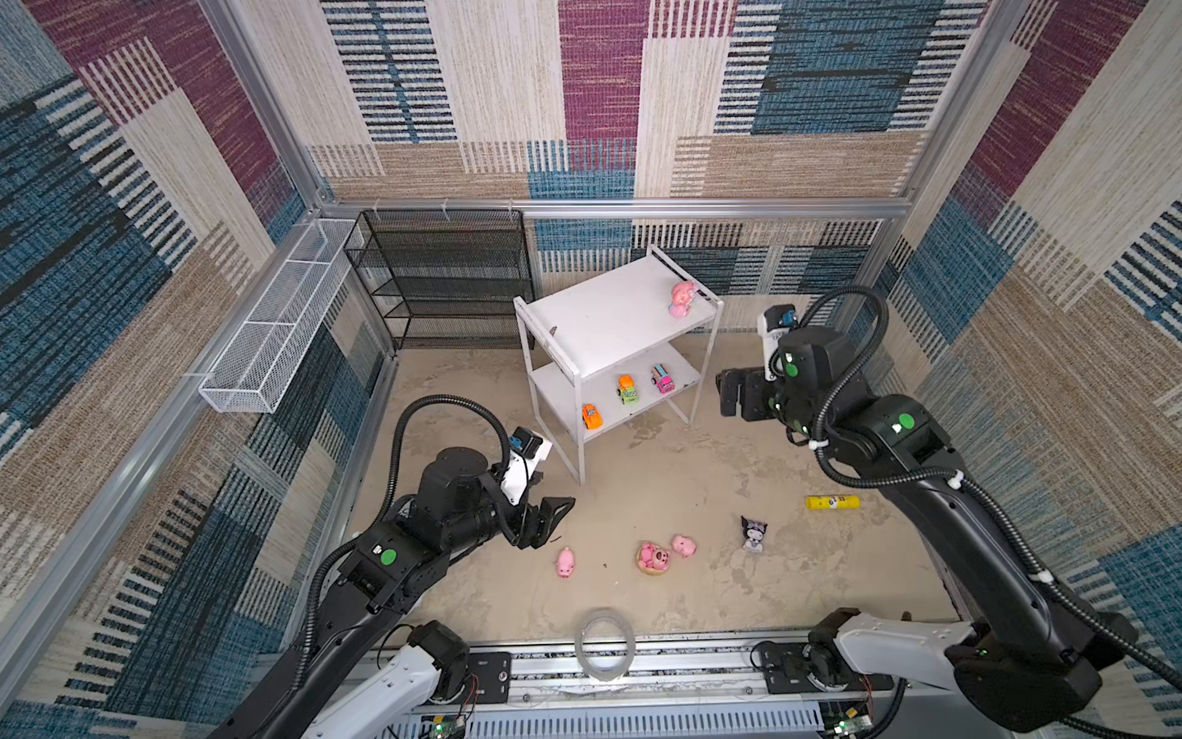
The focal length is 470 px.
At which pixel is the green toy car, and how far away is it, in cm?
(626, 390), 88.2 cm
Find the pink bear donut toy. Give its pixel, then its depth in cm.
(652, 560), 83.7 cm
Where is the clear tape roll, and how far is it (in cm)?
(622, 622), 77.5 cm
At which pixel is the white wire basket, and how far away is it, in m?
(253, 371), 0.720 m
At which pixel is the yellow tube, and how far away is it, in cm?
(814, 503), 91.4 cm
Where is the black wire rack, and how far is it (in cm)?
(437, 278), 112.0 cm
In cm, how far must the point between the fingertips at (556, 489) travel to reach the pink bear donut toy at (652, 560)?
27.0
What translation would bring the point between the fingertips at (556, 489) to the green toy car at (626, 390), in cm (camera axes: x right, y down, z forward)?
11.6, -14.4, 19.1
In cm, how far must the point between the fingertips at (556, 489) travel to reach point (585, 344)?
23.2
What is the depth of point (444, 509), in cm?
49.5
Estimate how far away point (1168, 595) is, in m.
0.547
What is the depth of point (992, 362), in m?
0.781
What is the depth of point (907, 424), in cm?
44.2
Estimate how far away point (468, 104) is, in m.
0.818
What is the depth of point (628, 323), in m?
0.784
